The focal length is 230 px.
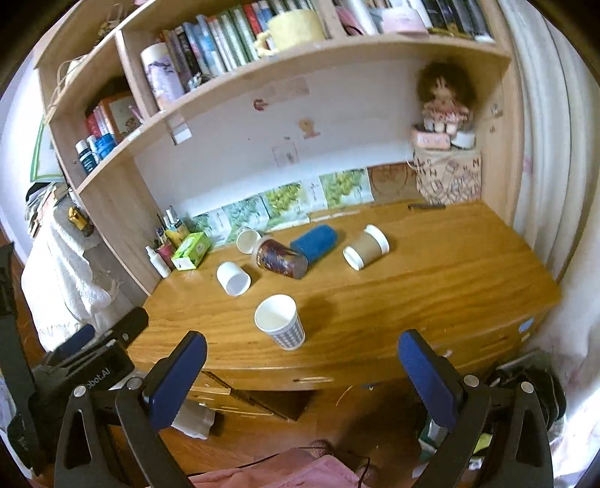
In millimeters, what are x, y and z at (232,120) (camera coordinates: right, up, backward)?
(-212, 429, -570)

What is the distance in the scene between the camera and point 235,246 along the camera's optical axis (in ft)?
2.360

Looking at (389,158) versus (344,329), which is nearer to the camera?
(344,329)

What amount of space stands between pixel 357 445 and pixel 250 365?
0.740 m

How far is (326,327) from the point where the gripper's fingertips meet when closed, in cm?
28.9

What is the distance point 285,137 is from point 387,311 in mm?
546

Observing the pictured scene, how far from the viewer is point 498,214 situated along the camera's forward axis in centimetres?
46.2

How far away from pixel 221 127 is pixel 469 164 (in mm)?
726

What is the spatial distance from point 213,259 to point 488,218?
2.728ft

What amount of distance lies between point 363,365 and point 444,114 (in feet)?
2.043

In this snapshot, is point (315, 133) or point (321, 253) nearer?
point (321, 253)

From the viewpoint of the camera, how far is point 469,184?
1.656ft

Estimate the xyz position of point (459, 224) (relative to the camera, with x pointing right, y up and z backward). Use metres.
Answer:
(0.402, 0.102, -0.490)

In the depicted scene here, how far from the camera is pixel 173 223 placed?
28.72 inches

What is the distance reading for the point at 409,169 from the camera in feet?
2.100

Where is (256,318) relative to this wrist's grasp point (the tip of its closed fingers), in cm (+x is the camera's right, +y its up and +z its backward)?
(-7.7, -5.1, -23.0)

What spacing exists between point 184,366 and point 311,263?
1.547 ft

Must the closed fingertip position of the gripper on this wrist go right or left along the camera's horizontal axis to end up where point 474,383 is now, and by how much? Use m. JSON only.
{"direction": "right", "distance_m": 0.064}

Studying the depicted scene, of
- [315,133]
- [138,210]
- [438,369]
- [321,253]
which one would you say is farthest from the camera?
[138,210]

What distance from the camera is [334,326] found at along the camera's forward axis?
0.399 meters

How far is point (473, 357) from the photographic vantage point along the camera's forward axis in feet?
1.068

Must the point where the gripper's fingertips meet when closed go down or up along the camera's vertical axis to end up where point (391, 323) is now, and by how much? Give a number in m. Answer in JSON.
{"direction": "down", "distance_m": 0.064}

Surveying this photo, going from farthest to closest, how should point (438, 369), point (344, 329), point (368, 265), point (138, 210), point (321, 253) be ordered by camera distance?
point (138, 210) > point (321, 253) > point (368, 265) > point (344, 329) > point (438, 369)

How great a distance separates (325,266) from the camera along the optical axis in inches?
20.74

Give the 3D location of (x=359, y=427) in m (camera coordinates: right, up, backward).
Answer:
(0.238, -0.694, -0.790)

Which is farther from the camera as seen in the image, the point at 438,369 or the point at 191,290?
the point at 191,290

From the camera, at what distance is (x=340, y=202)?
0.730 meters
